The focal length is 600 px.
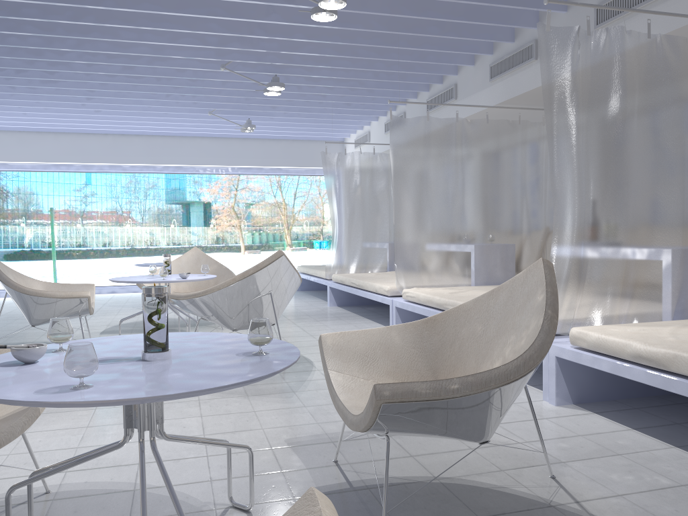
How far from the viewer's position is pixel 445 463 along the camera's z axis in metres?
2.19

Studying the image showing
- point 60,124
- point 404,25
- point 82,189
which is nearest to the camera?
point 404,25

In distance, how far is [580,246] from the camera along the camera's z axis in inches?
116

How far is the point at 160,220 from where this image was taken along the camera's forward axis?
36.2ft

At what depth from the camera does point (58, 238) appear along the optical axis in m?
10.6

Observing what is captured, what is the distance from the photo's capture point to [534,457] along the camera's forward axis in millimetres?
2237

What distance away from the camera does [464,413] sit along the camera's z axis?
1582 millimetres

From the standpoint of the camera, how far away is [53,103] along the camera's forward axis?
23.8 feet

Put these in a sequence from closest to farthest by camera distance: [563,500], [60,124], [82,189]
[563,500] → [60,124] → [82,189]

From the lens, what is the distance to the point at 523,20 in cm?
464

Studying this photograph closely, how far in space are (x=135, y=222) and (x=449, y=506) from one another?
396 inches

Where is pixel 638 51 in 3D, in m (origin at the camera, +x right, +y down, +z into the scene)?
(1.51, -1.06, 3.06)

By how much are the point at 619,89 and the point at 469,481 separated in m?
2.09

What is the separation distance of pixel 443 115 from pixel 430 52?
3.06 ft

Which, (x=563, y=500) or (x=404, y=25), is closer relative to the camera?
(x=563, y=500)

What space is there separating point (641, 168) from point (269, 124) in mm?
6356

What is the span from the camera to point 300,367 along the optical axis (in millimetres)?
3854

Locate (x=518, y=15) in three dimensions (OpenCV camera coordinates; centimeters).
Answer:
(135, -189, 463)

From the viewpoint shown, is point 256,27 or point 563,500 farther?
point 256,27

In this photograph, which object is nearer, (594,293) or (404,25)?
(594,293)

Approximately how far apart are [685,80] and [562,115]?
28.7 inches

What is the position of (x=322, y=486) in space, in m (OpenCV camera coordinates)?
(-0.07, 0.77, 2.01)

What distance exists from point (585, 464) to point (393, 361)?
785 millimetres
